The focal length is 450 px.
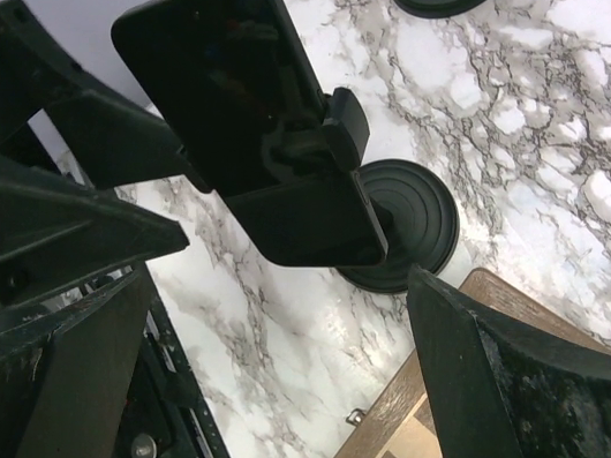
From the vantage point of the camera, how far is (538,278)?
0.33 m

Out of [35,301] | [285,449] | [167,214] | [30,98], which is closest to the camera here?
[35,301]

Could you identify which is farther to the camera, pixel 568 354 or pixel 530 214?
pixel 530 214

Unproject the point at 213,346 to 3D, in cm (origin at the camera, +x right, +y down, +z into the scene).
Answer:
(-8.8, 11.2, 43.1)

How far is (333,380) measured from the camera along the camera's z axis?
14.76 inches

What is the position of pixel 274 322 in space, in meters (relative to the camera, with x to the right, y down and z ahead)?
(-0.028, 0.084, 0.409)

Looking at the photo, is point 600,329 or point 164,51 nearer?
point 164,51

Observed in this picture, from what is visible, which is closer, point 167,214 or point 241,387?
point 241,387

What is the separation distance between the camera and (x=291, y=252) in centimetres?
23.5

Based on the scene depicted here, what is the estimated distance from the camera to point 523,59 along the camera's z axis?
363 mm

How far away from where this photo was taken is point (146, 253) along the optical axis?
183mm

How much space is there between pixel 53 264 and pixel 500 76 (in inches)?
13.79

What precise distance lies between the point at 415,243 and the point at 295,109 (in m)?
0.22

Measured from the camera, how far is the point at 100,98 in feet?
0.71

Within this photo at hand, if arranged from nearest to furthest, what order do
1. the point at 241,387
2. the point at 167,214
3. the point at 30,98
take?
1. the point at 30,98
2. the point at 241,387
3. the point at 167,214

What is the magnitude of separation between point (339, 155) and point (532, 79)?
0.26m

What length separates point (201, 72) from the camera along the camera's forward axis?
0.16m

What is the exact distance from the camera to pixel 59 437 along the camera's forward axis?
94 mm

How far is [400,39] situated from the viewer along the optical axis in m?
0.41

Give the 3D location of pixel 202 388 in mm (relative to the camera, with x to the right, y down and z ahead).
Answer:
(-98, 150, 426)

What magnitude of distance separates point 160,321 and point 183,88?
34.8 cm

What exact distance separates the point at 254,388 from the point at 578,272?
0.901ft

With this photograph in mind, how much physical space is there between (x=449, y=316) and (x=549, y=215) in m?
0.27
